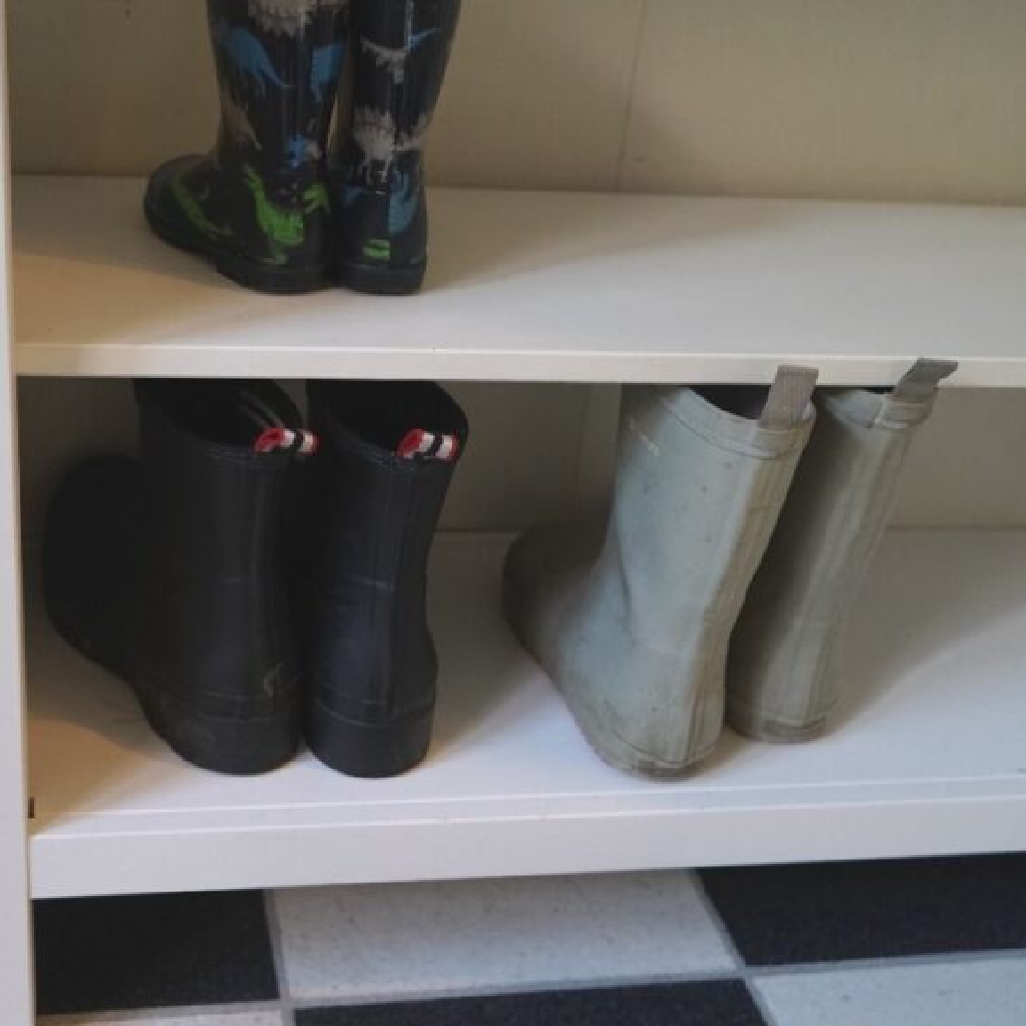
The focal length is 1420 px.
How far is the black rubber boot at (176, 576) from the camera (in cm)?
82.0
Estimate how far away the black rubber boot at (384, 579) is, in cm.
82.2
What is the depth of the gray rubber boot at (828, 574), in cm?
85.3
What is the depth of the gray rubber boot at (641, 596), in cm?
82.4
